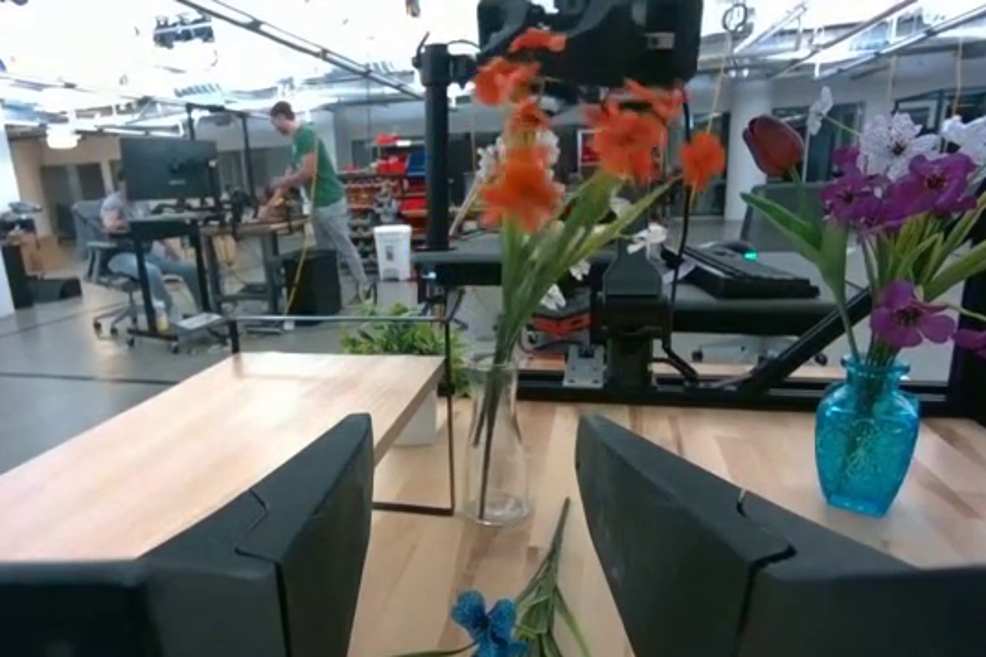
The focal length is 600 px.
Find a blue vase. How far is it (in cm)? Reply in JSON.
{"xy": [869, 414], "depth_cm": 48.6}
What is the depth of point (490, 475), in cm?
52.2
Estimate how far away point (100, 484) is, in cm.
30.8
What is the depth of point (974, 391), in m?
0.675
